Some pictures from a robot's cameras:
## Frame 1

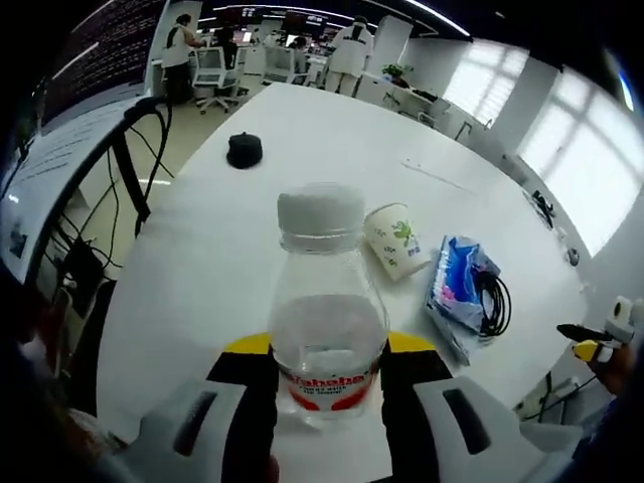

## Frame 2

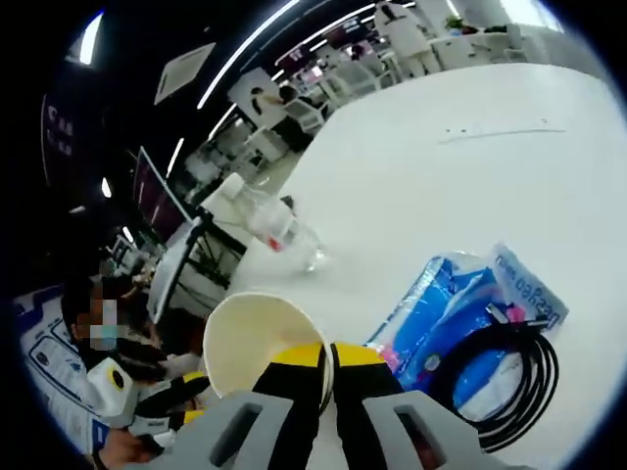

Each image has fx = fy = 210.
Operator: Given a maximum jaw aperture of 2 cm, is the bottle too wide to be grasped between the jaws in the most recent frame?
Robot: Yes
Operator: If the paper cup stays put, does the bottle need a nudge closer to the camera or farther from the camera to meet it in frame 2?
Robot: closer
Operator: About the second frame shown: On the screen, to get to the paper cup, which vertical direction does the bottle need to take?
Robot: down
